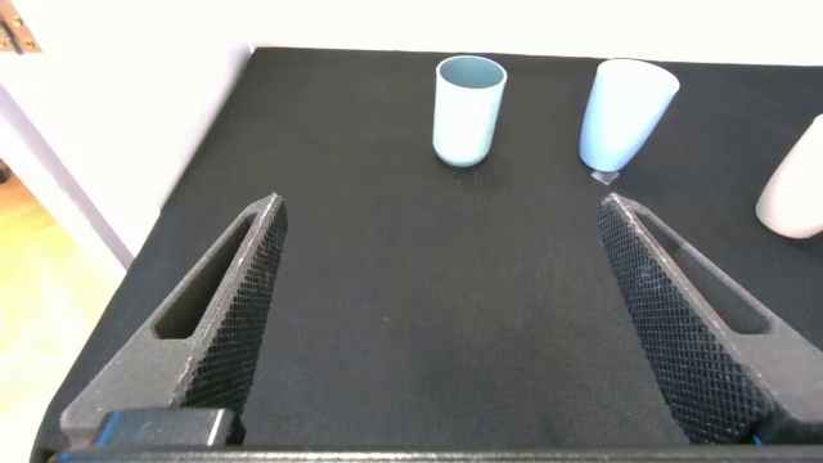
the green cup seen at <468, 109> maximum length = 5 inches
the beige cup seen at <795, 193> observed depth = 15 inches
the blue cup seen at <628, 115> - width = 3 inches
